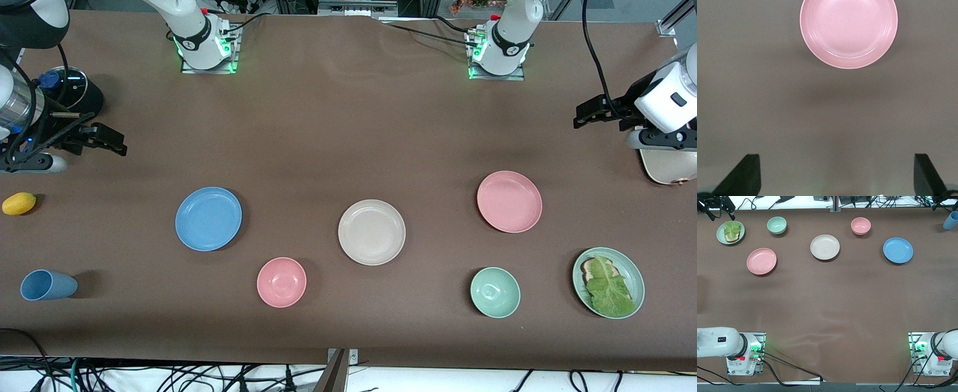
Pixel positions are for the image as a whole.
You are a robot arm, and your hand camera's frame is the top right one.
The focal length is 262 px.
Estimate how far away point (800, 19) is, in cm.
52.1
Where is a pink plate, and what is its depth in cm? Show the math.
Position in the image: (848, 19)
Opposite edges: (799, 19), (897, 19)
Size in pixels = 897 − 799 = 98 px
Physical size ≈ 19.8 cm
Distance = focal length × physical size / size in pixels = 262 × 19.8 / 98 = 52.9 cm
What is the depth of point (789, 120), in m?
0.61
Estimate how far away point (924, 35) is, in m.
0.56
